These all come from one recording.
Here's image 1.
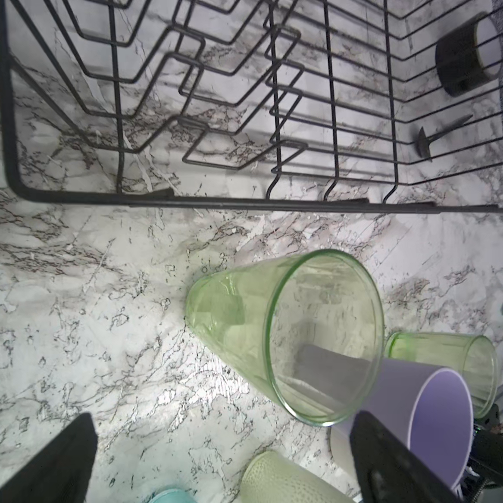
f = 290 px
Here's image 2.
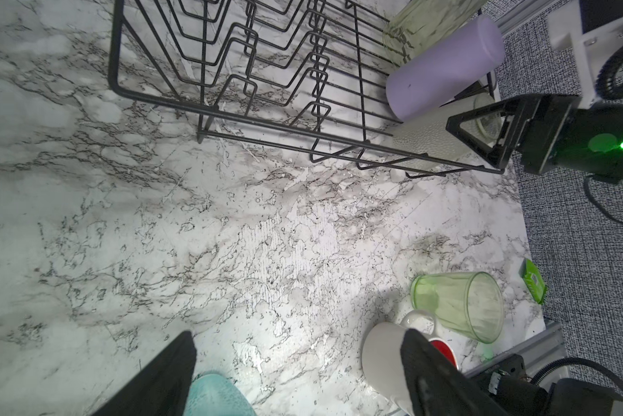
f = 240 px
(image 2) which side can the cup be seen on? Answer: Right
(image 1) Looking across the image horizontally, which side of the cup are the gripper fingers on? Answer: Left
